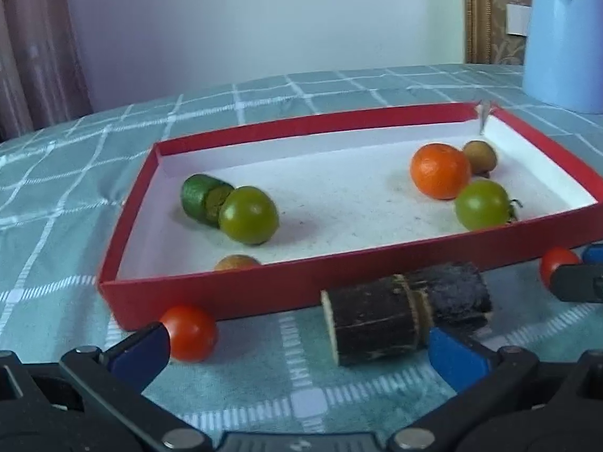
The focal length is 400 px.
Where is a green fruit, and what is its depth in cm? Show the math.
Location: (247, 214)
Opposite edges: (224, 202), (276, 230)
Span in the image = sqrt((276 - 224)^2 + (230 - 202)^2) = 59 px
Actual span ≈ 3.5 cm
Depth = focal length * actual span / span in the image = 400 * 3.5 / 59 = 23.7 cm
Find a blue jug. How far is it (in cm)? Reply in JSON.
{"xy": [567, 52], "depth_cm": 43.2}
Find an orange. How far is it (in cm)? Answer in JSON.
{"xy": [441, 171], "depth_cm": 25.8}
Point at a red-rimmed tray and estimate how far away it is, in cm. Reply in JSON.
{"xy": [356, 221], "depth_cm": 25.5}
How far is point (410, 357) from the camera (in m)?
0.17
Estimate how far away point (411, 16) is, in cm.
101.2
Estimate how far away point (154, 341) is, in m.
0.12
